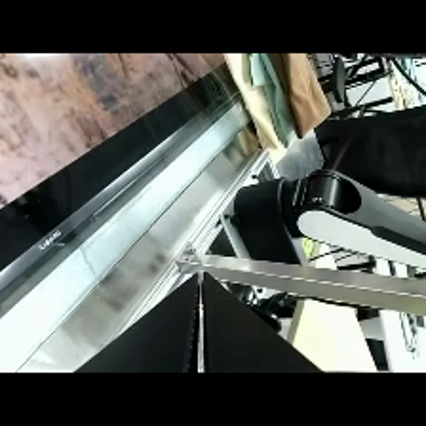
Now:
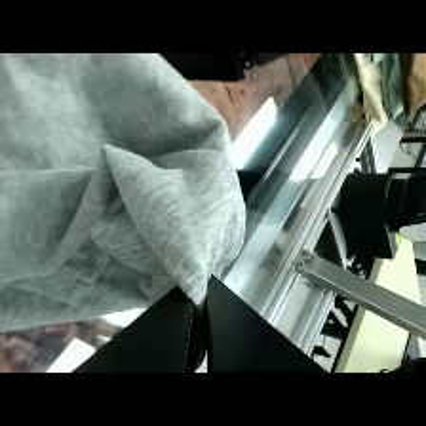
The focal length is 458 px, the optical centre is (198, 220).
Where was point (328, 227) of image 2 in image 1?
[222, 235]
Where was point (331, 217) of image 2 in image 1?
[226, 227]
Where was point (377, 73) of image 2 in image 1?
[263, 99]
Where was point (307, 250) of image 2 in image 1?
[192, 250]
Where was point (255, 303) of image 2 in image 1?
[124, 302]
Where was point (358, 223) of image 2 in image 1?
[257, 232]
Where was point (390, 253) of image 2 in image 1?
[298, 263]
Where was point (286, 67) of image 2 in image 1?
[148, 63]
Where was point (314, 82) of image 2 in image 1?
[190, 93]
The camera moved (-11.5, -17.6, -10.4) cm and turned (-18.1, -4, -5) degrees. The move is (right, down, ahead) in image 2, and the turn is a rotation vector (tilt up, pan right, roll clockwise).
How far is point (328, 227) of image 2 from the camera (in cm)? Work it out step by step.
Same point in image 1: (222, 235)
Lens distortion: small
Without the rotation = (222, 235) rotated by (18.1, 4, 5) degrees = (261, 90)
Parallax in y = 90 - 227 = -137 px
Pixels from centre = 90 - 220 = -130 px
Depth = (focal length * move down - pixels from centre * move ahead) / parallax = (458 * (-17.6) - (-130) * (-10.4)) / (-137) = (-8060.8 - 1352) / (-137) = -9412.8 / (-137) = 68.7 cm
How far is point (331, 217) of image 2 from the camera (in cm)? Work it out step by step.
Same point in image 1: (226, 227)
Lens distortion: small
Without the rotation = (226, 227) rotated by (18.1, 4, 5) degrees = (266, 82)
Parallax in y = 82 - 217 = -135 px
Pixels from centre = 82 - 220 = -138 px
Depth = (focal length * move down - pixels from centre * move ahead) / parallax = (458 * (-17.6) - (-138) * (-10.4)) / (-135) = (-8060.8 - 1435.2) / (-135) = -9496 / (-135) = 70.3 cm
